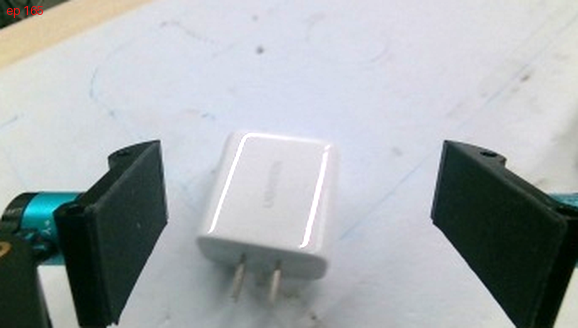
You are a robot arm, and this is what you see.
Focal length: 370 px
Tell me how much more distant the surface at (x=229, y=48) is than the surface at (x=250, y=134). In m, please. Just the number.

0.071

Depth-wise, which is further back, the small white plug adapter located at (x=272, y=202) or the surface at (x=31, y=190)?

surface at (x=31, y=190)

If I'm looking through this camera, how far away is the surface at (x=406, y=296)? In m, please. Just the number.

0.134

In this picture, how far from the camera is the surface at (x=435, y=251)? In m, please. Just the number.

0.145

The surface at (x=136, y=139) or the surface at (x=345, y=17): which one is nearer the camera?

surface at (x=136, y=139)

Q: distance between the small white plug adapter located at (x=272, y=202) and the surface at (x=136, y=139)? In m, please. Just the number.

0.087

